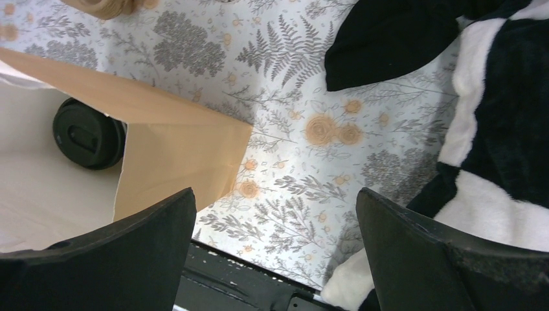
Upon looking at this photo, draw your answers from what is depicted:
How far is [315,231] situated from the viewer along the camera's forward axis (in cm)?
42.5

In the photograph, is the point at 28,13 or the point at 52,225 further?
the point at 28,13

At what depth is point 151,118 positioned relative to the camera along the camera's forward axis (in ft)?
0.63

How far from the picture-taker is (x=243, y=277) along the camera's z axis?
0.46m

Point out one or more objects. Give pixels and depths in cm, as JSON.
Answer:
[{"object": "cups", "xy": [87, 133], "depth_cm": 31.6}]

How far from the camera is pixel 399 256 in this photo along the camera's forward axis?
0.318 feet

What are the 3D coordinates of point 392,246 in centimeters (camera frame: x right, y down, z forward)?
(4.2, 3.2, 10.3)

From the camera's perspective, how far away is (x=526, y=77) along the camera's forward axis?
224 mm

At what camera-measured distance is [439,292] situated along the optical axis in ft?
0.24

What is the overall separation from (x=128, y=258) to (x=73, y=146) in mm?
310

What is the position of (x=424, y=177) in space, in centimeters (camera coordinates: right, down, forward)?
(20.3, 2.6, 38.5)

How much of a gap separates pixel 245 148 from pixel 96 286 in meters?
0.36

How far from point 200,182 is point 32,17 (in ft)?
1.52

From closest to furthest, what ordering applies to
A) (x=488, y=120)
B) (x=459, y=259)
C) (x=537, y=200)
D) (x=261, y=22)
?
(x=459, y=259) → (x=537, y=200) → (x=488, y=120) → (x=261, y=22)

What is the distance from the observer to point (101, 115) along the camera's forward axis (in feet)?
1.02

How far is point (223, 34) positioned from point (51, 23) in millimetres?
313

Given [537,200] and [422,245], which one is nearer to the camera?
[422,245]

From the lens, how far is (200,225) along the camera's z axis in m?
0.46
